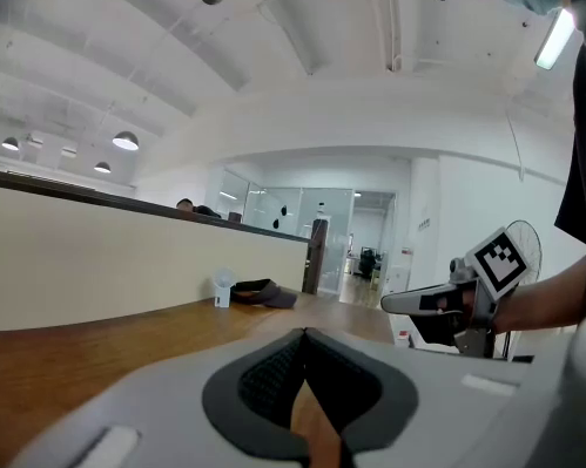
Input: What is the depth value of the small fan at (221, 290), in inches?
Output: The camera is 20.3 in from the small fan at (221, 290).
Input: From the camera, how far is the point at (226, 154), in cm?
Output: Roughly 278.6 cm.
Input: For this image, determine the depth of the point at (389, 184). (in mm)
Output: Its depth is about 3311 mm.
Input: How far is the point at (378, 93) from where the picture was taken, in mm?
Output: The depth is 1784 mm.
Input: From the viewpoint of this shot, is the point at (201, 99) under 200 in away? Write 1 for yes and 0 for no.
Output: 1
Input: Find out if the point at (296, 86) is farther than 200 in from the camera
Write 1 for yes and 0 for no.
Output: 0
